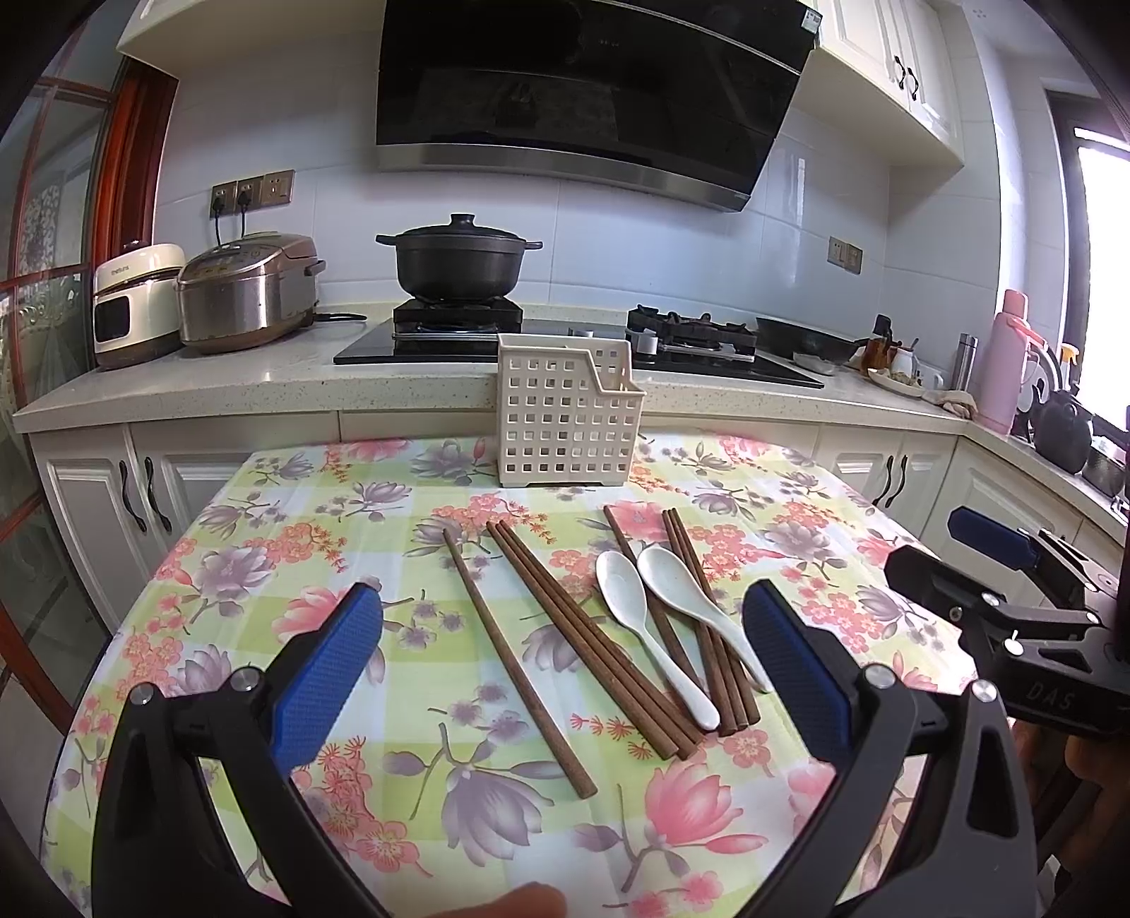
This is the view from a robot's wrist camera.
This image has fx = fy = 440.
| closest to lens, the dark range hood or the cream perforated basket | The cream perforated basket |
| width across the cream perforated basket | 144mm |
